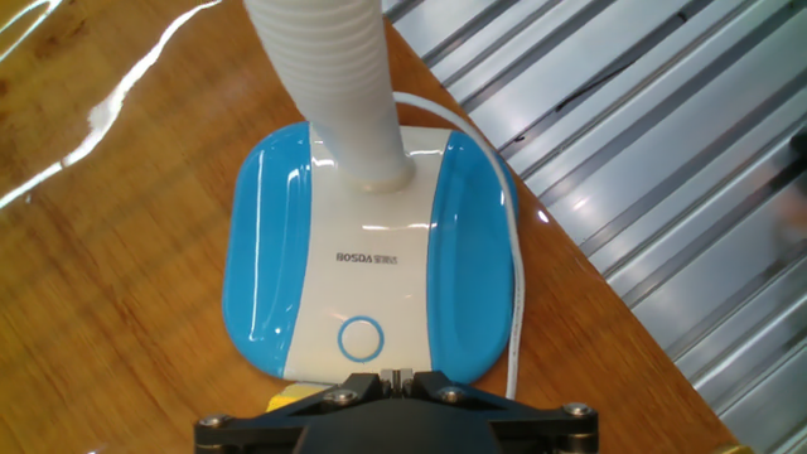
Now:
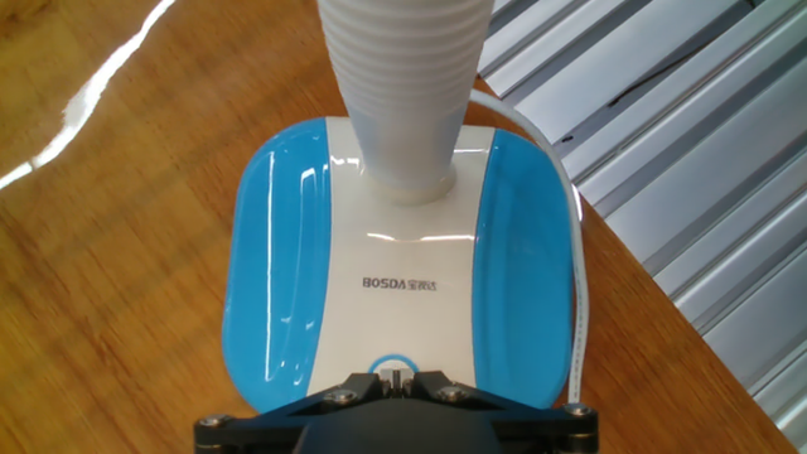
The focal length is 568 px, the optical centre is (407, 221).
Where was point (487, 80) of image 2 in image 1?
[449, 91]
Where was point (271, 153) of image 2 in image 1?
[262, 150]
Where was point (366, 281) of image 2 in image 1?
[339, 256]
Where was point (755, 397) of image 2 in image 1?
[676, 362]
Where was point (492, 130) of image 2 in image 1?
[448, 132]
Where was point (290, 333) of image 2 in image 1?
[276, 300]
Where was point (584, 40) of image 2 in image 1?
[534, 54]
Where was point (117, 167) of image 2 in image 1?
[138, 162]
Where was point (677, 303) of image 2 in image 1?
[609, 280]
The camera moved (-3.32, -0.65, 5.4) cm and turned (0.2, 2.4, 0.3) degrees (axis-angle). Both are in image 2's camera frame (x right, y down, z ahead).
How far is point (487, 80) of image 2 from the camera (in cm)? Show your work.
In image 1: (449, 91)
Lens distortion: small
Without the rotation = (449, 91) rotated by (-0.2, -2.4, -0.3) degrees = (424, 93)
Parallax in x = 424 - 487 = -63 px
Pixels from centre = 424 - 407 = 17 px
Depth = (focal length · move right - pixels from centre · move ahead) / parallax = (568 · (-3.32) - 17 · 5.4) / (-63) = (-1885.76 - 91.8) / (-63) = -1977.56 / (-63) = 31.4 cm
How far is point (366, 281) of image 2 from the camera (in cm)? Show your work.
In image 1: (339, 256)
Lens distortion: small
Without the rotation = (339, 256) rotated by (-0.2, -2.4, -0.3) degrees = (315, 259)
Parallax in x = 315 - 366 = -51 px
Pixels from centre = 315 - 407 = -92 px
Depth = (focal length · move right - pixels from centre · move ahead) / parallax = (568 · (-3.32) - (-92) · 5.4) / (-51) = (-1885.76 - (-496.8)) / (-51) = -1388.96 / (-51) = 27.2 cm
